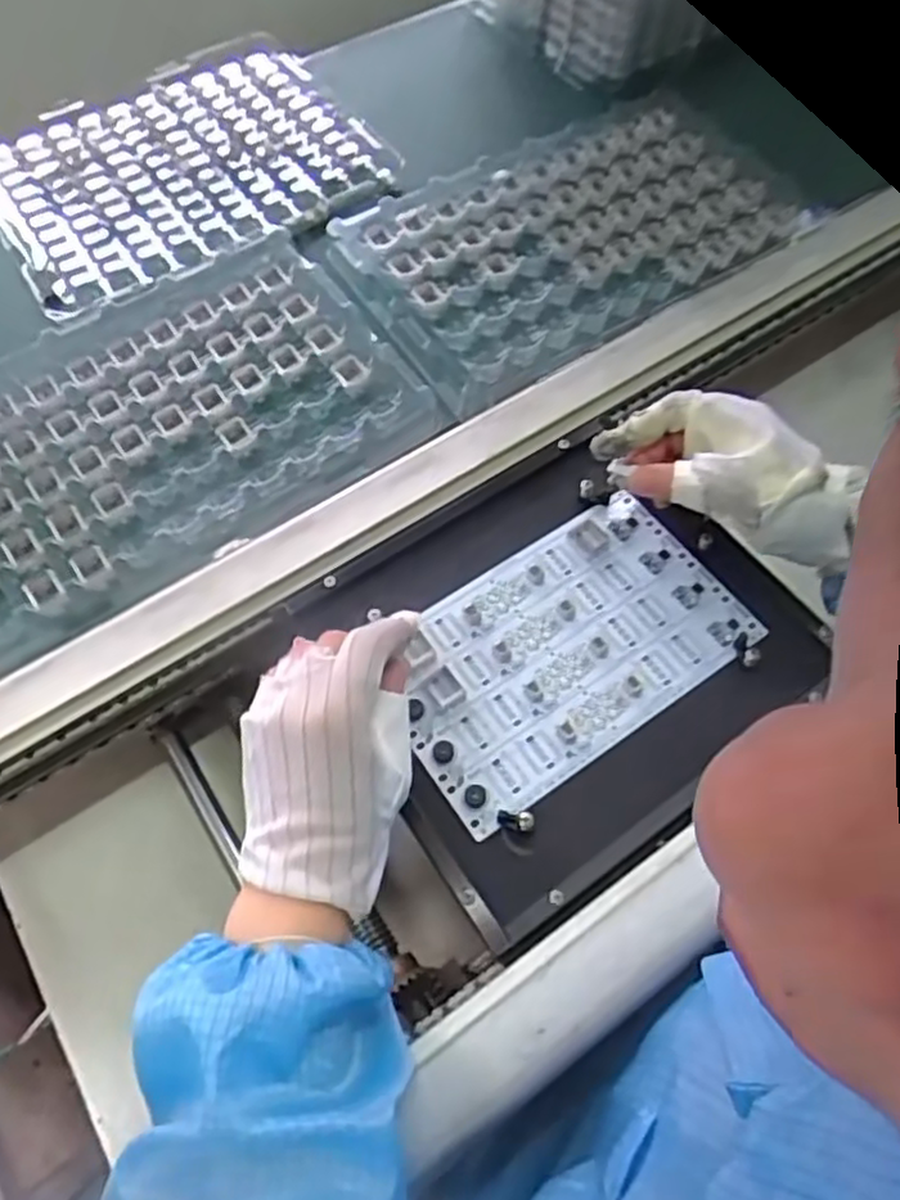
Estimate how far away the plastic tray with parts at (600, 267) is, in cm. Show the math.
Edges: (397, 347), (751, 151)
True size ~ 31.1 cm
Apparent size = sqrt((751 - 397)**2 + (347 - 151)**2) = 405 px
Focal length ~ 790 px
Distance = focal length * true size / apparent size = 790 * 31.1 / 405 = 60.7 cm
